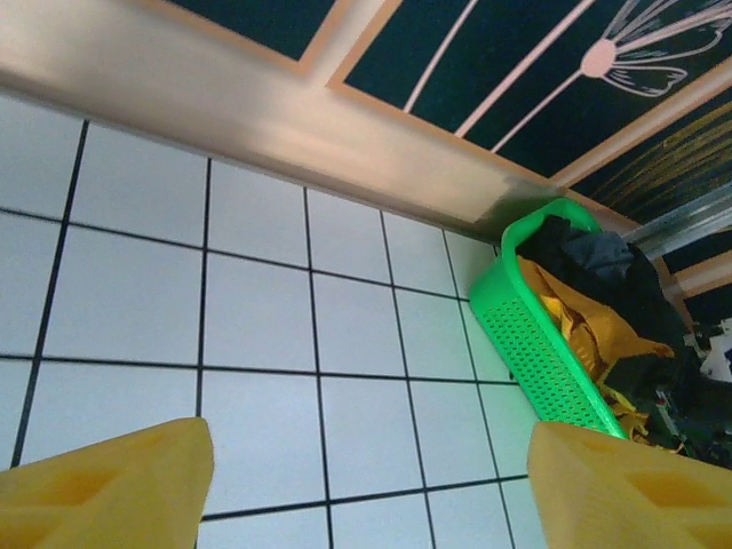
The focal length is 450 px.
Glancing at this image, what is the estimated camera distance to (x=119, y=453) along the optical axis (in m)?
0.074

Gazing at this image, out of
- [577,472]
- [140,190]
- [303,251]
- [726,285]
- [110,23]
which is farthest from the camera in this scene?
[726,285]

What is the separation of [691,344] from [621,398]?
0.307ft

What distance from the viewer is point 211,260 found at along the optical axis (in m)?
0.375

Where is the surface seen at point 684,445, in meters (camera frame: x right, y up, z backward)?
(0.299, -0.157, -0.418)

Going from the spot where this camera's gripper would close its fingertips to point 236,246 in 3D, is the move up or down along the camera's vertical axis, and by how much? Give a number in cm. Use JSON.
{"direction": "up", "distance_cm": 6.1}

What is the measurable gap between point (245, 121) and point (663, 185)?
0.556 m

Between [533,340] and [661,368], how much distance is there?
11.8 cm

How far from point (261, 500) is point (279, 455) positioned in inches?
1.29

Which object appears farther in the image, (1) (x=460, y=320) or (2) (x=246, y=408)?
(1) (x=460, y=320)

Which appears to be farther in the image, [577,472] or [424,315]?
[424,315]

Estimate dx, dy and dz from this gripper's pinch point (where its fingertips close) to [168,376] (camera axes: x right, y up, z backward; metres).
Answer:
(-0.139, -0.036, -0.224)

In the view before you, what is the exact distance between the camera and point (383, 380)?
425 millimetres

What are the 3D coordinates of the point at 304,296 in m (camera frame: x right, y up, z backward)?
(-0.054, -0.018, -0.414)

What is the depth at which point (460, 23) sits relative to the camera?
1.179ft

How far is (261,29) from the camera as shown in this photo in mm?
342

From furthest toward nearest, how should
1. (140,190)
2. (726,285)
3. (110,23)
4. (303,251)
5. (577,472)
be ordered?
(726,285) > (303,251) > (140,190) > (110,23) > (577,472)

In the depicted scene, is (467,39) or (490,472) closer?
(467,39)

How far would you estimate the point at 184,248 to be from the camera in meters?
0.366

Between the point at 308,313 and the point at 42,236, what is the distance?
0.207 meters

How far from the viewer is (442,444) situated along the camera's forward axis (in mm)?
432

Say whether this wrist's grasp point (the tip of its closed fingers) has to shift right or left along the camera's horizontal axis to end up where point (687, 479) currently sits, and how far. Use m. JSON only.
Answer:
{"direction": "right", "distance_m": 0.049}

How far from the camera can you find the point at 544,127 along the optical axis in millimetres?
480

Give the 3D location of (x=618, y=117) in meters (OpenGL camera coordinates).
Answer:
(0.272, 0.171, -0.480)

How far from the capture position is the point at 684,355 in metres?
0.420

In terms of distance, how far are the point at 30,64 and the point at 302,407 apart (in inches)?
13.12

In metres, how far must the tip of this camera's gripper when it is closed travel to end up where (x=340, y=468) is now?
0.294
